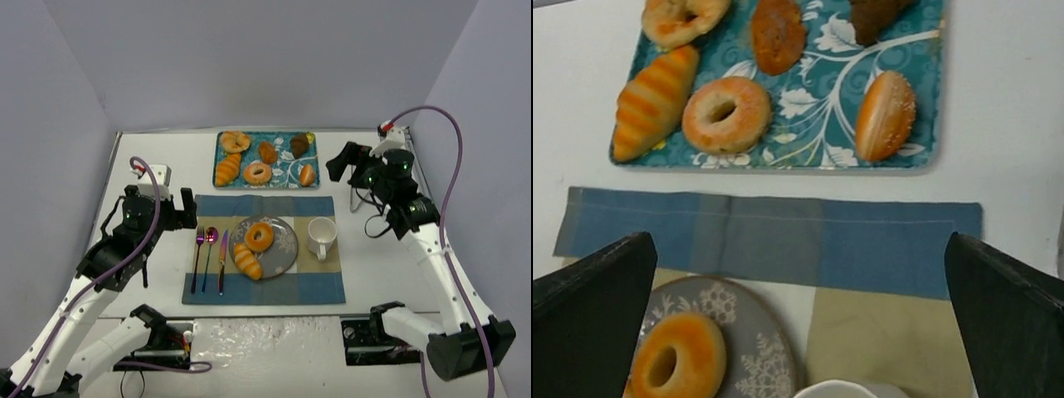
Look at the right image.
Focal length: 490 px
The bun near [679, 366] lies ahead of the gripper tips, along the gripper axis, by 67 mm.
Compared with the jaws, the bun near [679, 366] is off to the left.
